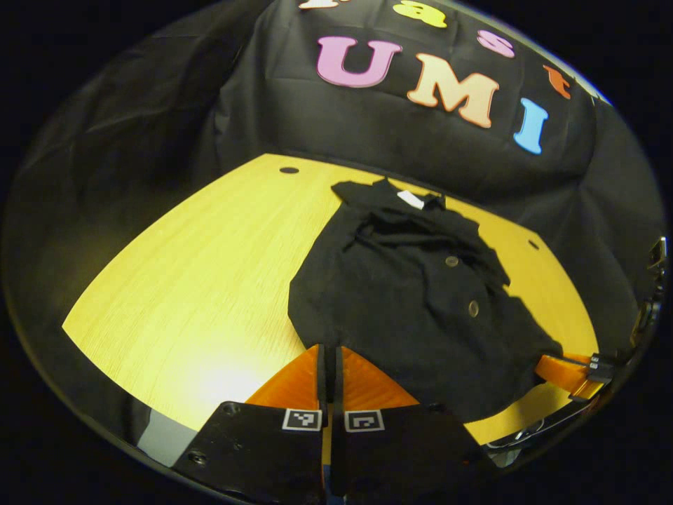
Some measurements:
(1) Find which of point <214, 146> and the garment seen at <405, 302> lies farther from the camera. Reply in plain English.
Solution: Of point <214, 146> and the garment seen at <405, 302>, the camera is farther from point <214, 146>.
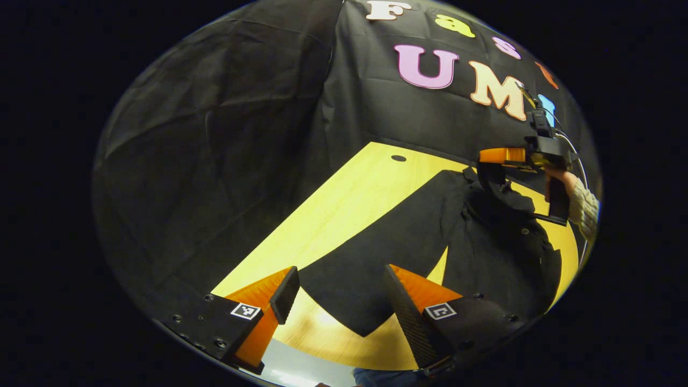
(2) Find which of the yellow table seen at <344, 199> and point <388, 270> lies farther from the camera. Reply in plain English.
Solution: Of the yellow table seen at <344, 199> and point <388, 270>, the camera is farther from the yellow table seen at <344, 199>.
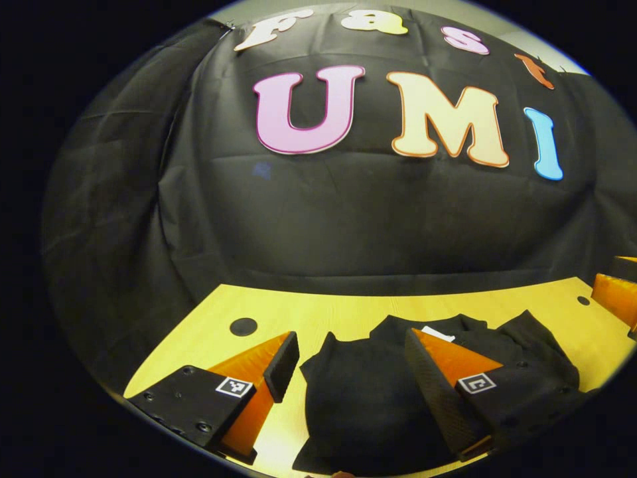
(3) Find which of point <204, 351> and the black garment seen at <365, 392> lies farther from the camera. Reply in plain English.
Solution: Of point <204, 351> and the black garment seen at <365, 392>, the camera is farther from point <204, 351>.
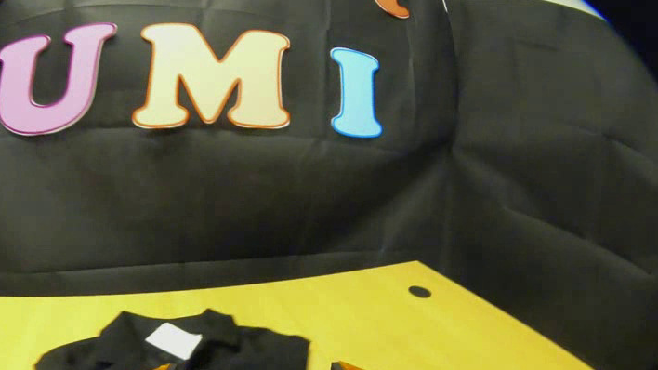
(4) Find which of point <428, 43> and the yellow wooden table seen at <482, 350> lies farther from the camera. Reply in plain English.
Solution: Of point <428, 43> and the yellow wooden table seen at <482, 350>, the camera is farther from point <428, 43>.
